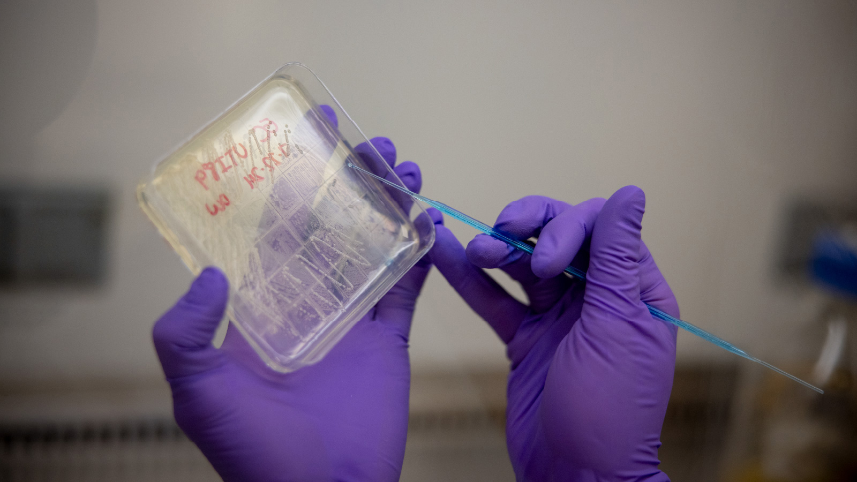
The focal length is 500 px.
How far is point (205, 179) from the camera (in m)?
0.195
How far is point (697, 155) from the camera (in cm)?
30.7
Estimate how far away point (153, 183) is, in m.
0.187
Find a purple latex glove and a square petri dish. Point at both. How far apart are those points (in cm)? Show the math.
Purple latex glove: at (302, 400), depth: about 21.7 cm
Square petri dish: at (286, 218), depth: about 20.8 cm
Gap in the image plane: about 7.8 cm
Depth gap = 21.7 - 20.8 = 0.9 cm
Straight-line distance = sqrt(gap in the image plane^2 + depth gap^2) = sqrt(7.8^2 + 0.9^2) = 7.9 cm
